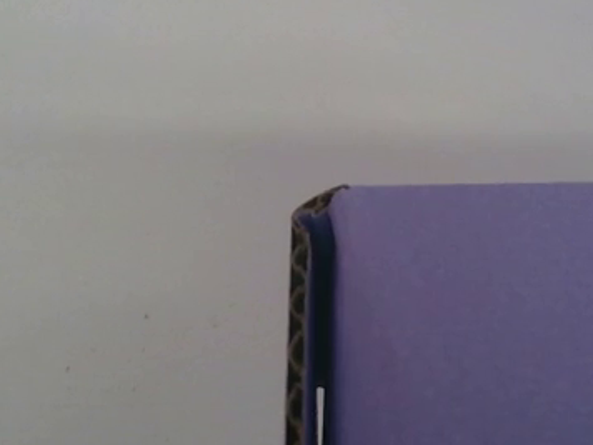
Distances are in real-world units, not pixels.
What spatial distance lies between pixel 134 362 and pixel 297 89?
0.149 m

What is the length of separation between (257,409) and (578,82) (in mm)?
275

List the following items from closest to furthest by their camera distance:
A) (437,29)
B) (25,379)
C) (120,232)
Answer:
(25,379) < (120,232) < (437,29)

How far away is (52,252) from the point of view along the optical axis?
0.219m

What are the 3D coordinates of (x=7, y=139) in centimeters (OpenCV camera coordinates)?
(-10.4, -3.0, 23.7)

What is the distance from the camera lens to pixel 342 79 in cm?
31.1

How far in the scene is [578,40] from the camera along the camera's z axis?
1.303 feet

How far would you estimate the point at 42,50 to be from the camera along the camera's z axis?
264 mm

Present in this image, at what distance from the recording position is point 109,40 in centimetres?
27.9

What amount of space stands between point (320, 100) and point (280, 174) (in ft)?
0.163

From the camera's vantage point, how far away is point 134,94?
10.53 inches

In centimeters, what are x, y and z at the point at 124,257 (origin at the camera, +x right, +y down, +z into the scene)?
(-6.0, 1.2, 22.6)

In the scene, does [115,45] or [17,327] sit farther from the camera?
[115,45]

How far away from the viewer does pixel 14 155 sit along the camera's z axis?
0.769ft

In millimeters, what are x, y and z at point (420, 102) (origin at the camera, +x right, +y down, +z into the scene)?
(60, -58, 320)

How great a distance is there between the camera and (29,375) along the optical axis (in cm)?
19.3

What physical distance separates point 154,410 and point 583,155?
252mm

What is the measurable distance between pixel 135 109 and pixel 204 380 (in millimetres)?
116

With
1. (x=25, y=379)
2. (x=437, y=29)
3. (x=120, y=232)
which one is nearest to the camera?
(x=25, y=379)

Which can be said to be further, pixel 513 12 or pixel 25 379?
pixel 513 12

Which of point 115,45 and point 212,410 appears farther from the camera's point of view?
point 115,45

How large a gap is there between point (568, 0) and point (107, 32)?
0.967 ft

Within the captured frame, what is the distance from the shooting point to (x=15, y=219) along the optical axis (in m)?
0.221
